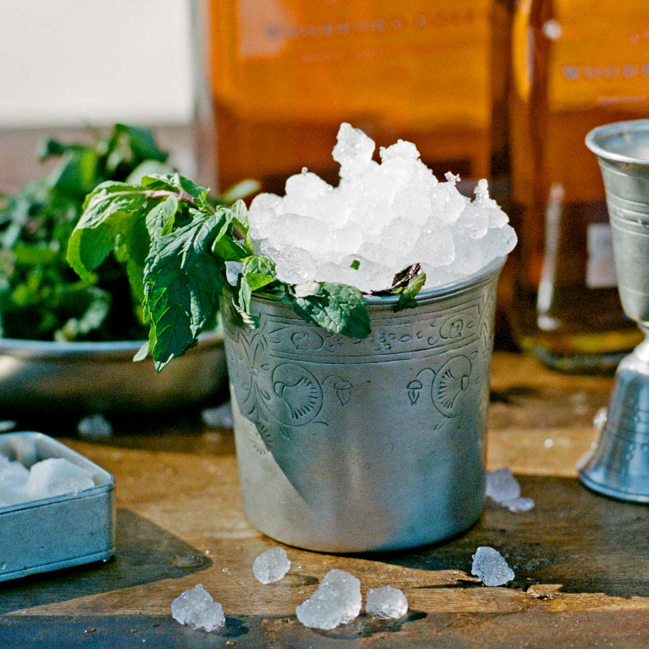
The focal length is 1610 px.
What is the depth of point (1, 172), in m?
0.76
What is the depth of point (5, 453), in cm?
47.9
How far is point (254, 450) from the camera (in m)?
0.46
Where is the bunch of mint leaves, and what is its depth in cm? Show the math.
Pixel: (196, 261)
Endpoints: (77, 225), (413, 305)
Span in the image = √((413 - 77)² + (305 - 225)²) = 345 px
Real span ≈ 9.4 cm
Depth = focal length × real span / span in the image = 1610 × 9.4 / 345 = 43.9 cm
